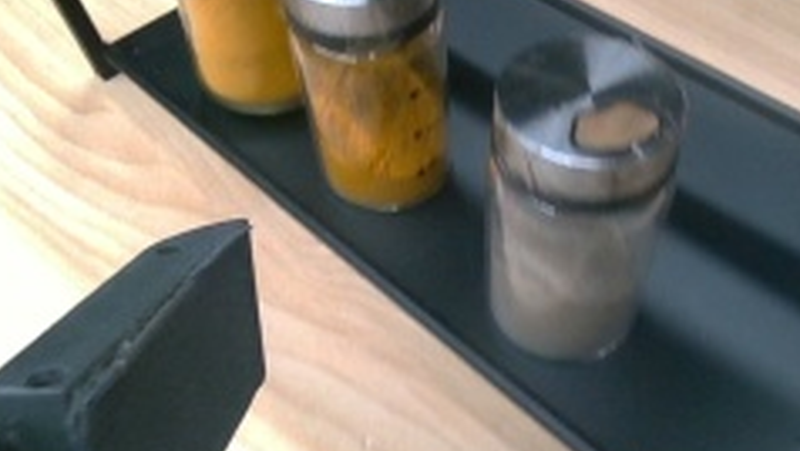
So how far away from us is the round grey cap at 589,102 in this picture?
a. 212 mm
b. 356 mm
a.
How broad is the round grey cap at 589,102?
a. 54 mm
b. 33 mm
a.
